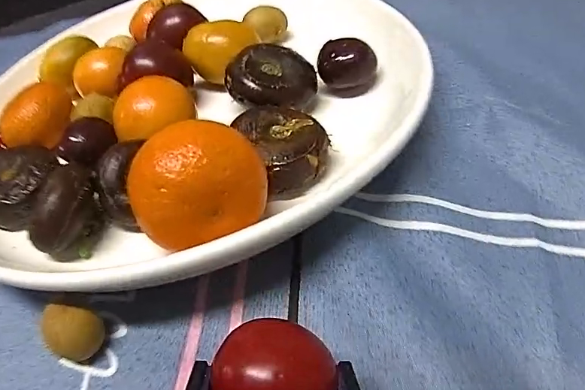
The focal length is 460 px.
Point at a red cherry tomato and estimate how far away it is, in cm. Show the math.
Location: (274, 376)
Endpoints: (211, 379), (338, 379)
Apparent span = 338 - 211 = 127 px
Real span ~ 3.1 cm
Depth = focal length * real span / apparent span = 460 * 3.1 / 127 = 11.2 cm
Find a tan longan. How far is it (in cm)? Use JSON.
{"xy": [74, 331], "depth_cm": 14.3}
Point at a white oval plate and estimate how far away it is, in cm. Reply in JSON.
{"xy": [392, 48], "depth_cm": 20.5}
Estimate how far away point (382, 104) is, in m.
0.19
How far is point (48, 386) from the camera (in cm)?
15.1
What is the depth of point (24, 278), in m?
0.13
